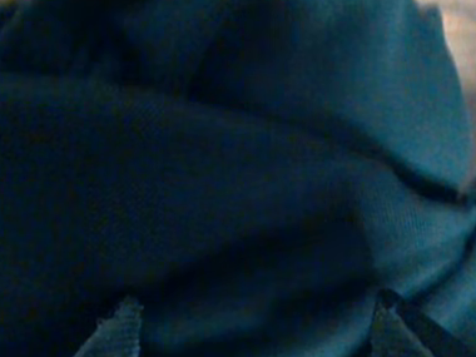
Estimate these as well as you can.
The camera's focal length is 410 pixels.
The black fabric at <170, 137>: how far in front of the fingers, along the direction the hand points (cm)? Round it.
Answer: 3cm.
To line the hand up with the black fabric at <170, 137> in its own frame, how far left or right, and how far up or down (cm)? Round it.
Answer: 2cm left, 3cm up.
